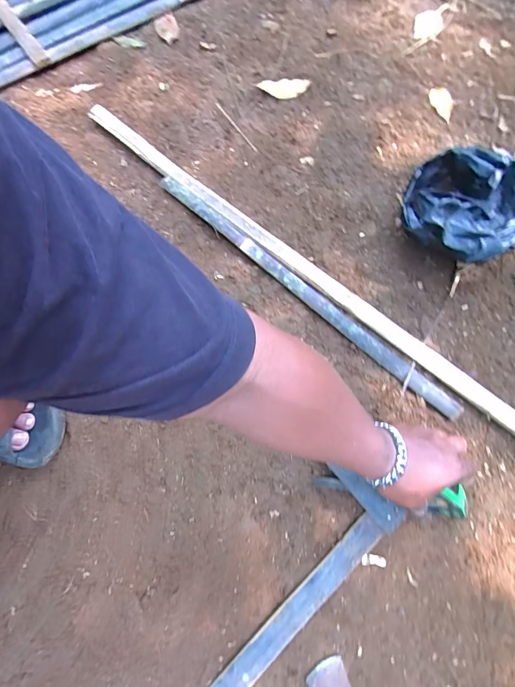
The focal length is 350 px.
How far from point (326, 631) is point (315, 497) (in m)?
0.154

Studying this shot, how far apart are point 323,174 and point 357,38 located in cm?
35.0

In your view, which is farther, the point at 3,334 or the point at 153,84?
the point at 153,84

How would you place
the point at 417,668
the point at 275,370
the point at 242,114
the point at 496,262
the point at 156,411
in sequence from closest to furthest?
the point at 156,411 < the point at 275,370 < the point at 417,668 < the point at 496,262 < the point at 242,114

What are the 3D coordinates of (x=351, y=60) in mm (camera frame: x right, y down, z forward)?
(189, -565, 703)

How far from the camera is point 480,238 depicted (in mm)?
503

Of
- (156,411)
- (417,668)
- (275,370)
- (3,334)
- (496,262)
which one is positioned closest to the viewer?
(3,334)

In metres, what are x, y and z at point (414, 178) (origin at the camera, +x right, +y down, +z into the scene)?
(0.245, -0.259, 0.552)

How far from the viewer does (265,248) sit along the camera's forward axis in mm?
566

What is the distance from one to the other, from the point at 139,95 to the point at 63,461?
0.656 m

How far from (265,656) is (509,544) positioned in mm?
343

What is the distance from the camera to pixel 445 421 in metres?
0.497

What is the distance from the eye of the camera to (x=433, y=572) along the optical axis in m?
0.454

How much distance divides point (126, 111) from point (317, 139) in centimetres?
36.1

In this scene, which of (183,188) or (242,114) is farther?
(242,114)

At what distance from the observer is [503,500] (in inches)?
18.78

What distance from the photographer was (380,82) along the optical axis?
700 mm

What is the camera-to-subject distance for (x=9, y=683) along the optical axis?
16.31 inches

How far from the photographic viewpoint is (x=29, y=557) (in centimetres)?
45.0

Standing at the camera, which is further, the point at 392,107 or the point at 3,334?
the point at 392,107

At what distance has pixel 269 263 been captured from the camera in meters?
0.557

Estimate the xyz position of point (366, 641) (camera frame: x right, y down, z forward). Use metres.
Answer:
(0.134, 0.366, 0.432)

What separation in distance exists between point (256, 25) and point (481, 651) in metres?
1.105
